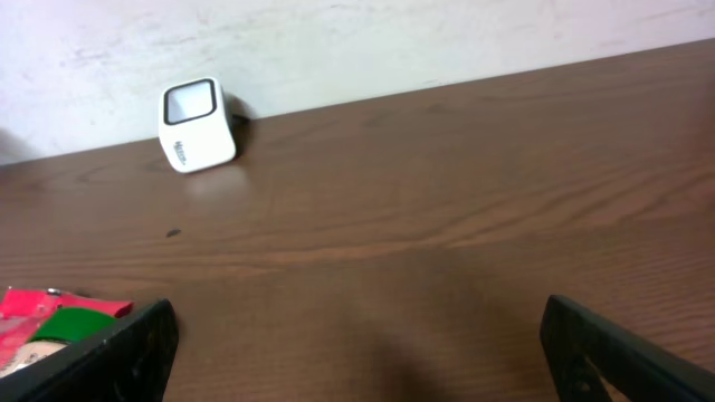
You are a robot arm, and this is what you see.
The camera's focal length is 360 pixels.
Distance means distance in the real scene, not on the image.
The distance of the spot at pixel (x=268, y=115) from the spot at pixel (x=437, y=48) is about 0.285 m.
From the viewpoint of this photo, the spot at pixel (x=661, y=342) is 0.210 m away.
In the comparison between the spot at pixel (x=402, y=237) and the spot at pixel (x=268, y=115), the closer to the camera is the spot at pixel (x=402, y=237).
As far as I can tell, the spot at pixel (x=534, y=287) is 0.254 m from the camera.
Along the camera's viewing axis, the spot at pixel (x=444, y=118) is 0.478 m out.
